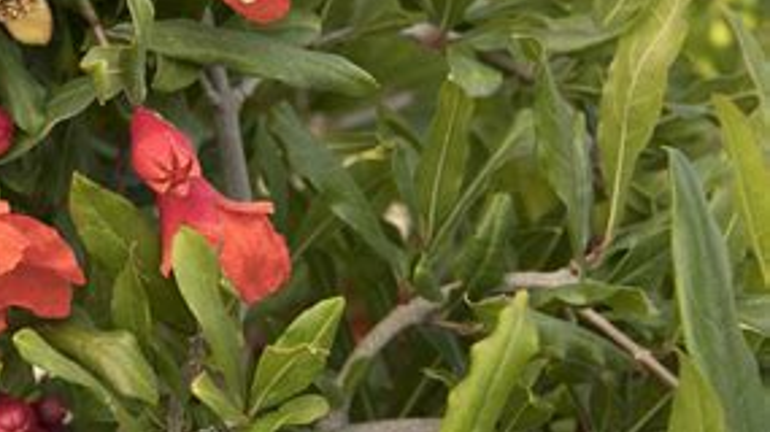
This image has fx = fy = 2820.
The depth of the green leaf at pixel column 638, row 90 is 63.6 centimeters.
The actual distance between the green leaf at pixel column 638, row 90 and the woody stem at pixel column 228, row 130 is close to 9.8 centimeters.
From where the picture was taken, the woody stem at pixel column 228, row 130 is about 67.0 centimeters away.
